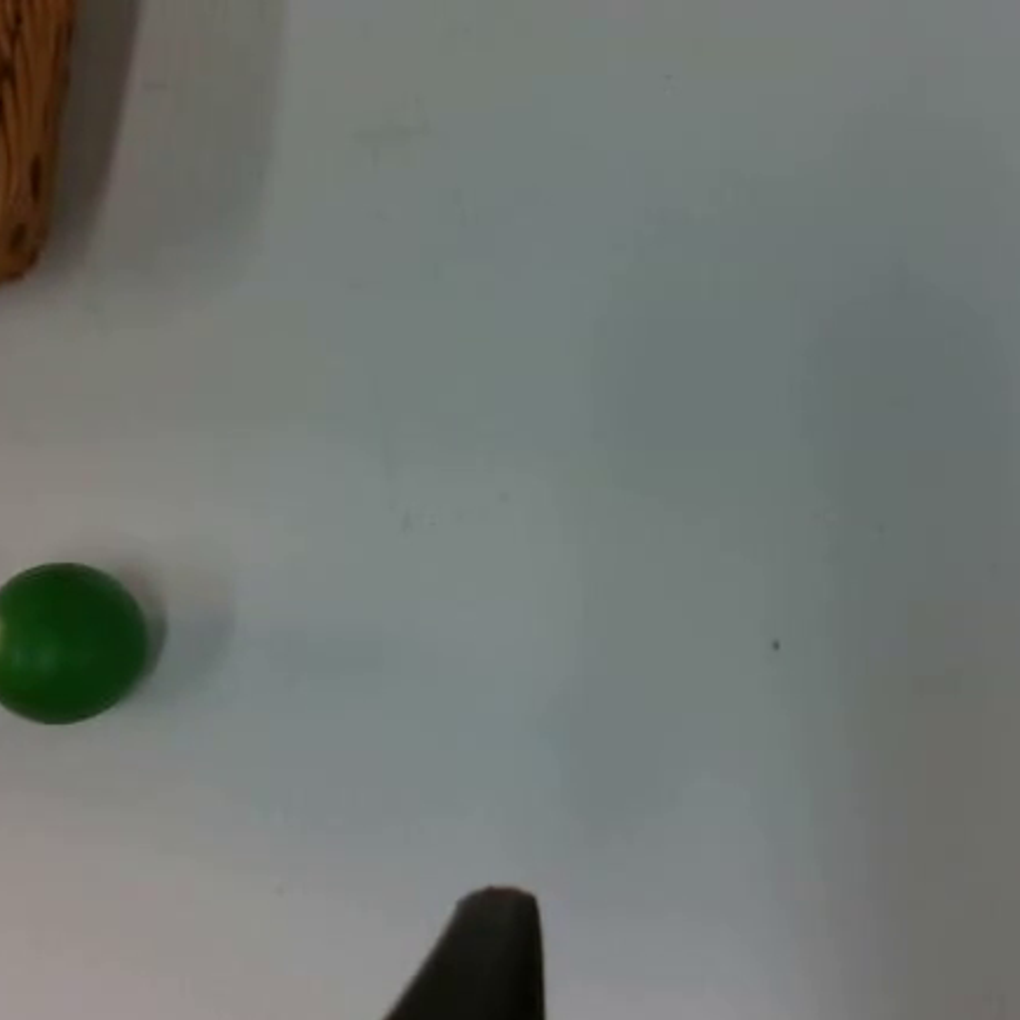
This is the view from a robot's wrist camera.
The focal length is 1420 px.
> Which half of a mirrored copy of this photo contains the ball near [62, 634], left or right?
right
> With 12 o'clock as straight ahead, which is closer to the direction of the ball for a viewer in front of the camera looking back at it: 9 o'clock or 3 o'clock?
3 o'clock
